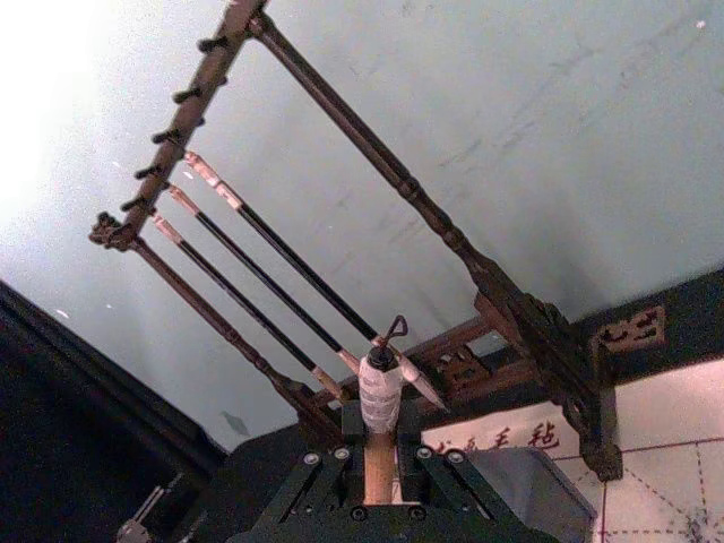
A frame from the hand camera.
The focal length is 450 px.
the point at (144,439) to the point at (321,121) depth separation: 54.6 centimetres
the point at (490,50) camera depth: 30.1 centimetres
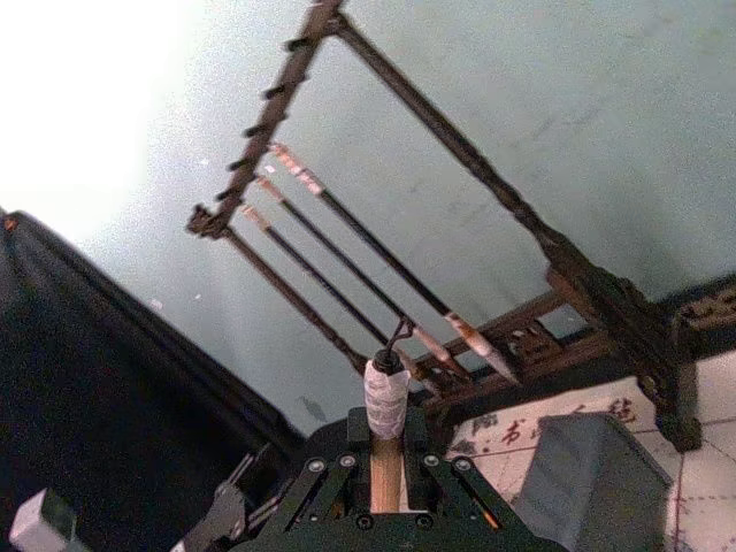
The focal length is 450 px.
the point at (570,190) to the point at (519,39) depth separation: 5.1 centimetres
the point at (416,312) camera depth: 57.3 centimetres
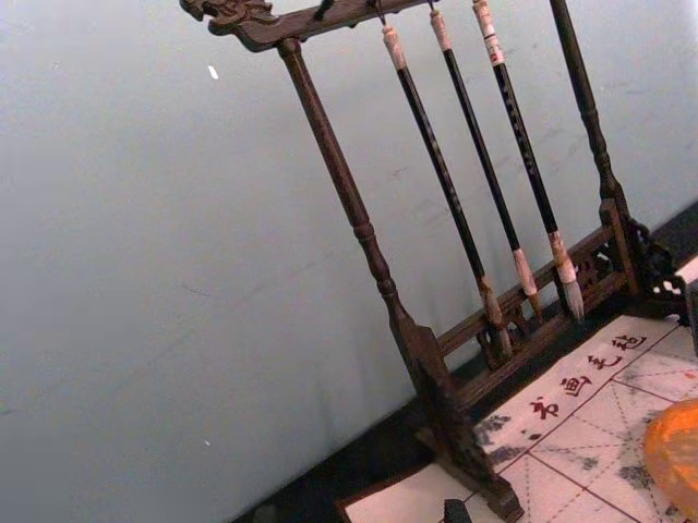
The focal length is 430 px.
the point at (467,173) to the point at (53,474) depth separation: 10.3 centimetres
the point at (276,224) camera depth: 36.6 centimetres
